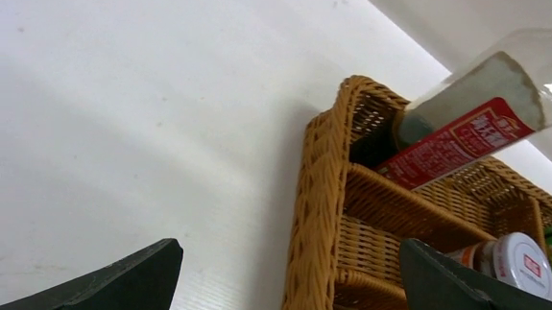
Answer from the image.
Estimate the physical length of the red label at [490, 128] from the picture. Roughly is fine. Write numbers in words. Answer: four inches
